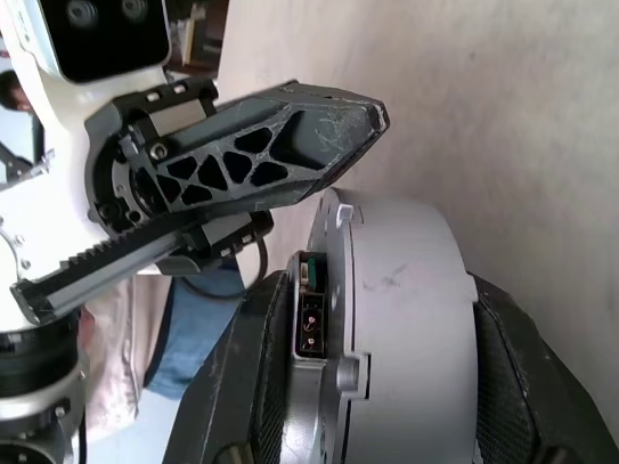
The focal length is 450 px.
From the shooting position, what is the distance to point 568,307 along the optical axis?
94 millimetres

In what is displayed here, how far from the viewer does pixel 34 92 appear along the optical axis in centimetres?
12.1

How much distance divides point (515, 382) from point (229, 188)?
0.071m

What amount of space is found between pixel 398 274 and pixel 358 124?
2.9 centimetres

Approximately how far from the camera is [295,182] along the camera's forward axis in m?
0.097

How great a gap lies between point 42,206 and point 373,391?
132 mm

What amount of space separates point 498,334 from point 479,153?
0.223ft

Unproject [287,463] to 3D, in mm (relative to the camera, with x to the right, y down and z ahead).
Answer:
(-4, 43, 85)

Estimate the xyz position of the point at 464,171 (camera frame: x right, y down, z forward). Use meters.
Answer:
(0.045, -0.018, 0.130)

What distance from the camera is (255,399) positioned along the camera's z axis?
0.064 meters

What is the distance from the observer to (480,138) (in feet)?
0.406

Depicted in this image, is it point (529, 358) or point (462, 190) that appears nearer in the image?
point (529, 358)

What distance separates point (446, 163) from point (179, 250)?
8.3 centimetres

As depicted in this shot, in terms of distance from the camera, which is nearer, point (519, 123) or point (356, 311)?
point (356, 311)

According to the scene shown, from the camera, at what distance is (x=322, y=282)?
9.0 cm

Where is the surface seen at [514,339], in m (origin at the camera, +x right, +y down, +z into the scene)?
(0.032, 0.017, 0.069)

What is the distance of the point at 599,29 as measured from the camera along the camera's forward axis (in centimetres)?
9.1

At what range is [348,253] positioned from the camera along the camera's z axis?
0.080m

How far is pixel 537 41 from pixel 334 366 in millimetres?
92

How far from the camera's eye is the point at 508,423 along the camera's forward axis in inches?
2.55

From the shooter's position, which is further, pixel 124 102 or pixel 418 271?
pixel 124 102
